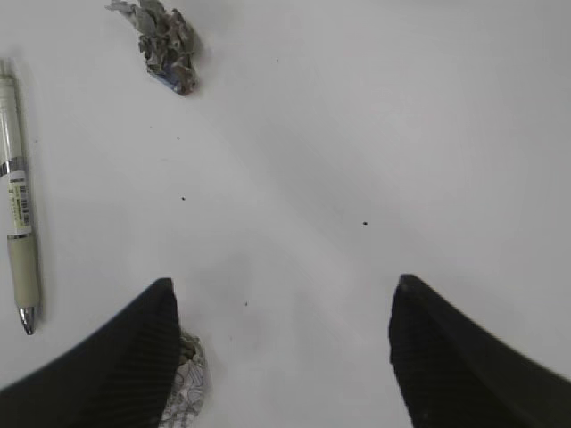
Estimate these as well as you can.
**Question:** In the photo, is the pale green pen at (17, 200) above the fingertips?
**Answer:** Yes.

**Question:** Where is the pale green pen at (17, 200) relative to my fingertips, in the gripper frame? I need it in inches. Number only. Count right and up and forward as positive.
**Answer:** -5.4, -0.9, 4.5

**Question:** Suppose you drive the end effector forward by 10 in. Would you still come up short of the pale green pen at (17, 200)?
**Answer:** No.

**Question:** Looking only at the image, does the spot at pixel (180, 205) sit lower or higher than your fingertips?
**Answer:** Higher.

